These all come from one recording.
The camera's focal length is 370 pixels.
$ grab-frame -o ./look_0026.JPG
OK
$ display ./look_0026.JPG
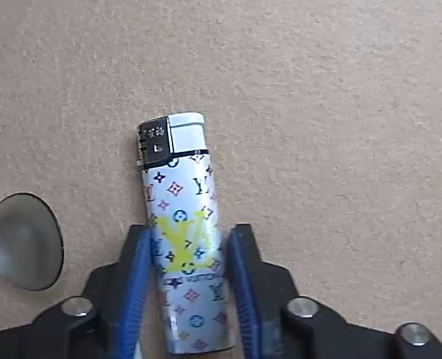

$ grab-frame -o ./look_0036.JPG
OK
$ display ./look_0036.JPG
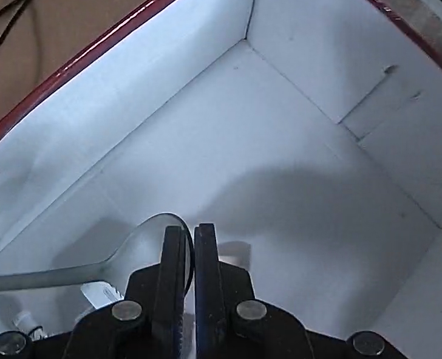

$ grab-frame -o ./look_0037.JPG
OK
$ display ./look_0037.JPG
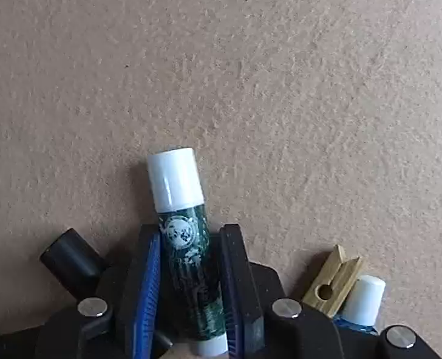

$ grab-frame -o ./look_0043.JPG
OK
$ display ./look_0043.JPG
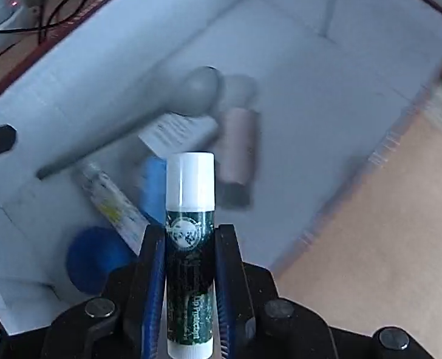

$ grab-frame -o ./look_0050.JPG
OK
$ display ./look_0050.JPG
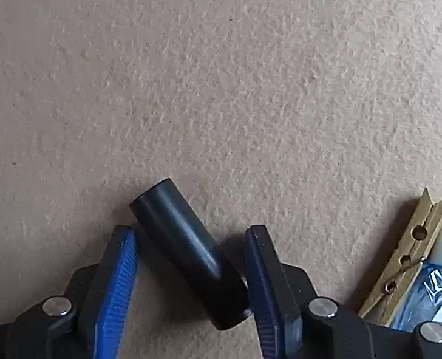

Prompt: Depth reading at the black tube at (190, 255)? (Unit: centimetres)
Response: 11.6 cm.

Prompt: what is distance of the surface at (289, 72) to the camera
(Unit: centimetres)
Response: 13.1 cm.

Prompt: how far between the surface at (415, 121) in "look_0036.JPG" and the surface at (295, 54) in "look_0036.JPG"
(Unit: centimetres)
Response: 7.8 cm.

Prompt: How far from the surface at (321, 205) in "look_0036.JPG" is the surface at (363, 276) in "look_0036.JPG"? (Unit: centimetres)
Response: 5.1 cm.

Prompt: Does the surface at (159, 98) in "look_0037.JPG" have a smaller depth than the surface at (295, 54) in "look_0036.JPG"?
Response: Yes.

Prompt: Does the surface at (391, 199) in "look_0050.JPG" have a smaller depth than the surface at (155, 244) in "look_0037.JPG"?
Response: No.

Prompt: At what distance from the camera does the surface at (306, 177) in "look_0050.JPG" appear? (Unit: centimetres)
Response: 13.1 cm.

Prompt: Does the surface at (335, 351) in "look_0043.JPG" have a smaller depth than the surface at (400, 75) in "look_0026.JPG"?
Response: Yes.

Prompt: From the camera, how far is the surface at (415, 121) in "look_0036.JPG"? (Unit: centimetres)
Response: 16.7 cm.

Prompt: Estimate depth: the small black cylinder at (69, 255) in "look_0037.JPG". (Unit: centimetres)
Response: 11.5 cm.

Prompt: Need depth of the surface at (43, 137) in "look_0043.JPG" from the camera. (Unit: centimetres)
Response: 25.8 cm.

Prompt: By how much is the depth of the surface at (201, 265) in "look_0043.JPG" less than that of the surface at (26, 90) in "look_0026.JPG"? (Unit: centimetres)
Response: 2.1 cm.

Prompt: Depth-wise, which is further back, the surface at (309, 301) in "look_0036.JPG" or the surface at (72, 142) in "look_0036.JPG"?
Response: The surface at (309, 301) in "look_0036.JPG".

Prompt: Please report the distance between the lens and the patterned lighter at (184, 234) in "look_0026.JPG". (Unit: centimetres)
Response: 11.8 cm.

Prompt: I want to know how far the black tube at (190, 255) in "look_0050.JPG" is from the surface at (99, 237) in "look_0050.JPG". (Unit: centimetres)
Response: 3.5 cm.

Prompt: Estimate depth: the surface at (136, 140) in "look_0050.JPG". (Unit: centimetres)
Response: 12.8 cm.

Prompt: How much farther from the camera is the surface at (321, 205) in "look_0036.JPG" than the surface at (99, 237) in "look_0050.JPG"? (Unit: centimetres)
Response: 8.8 cm.

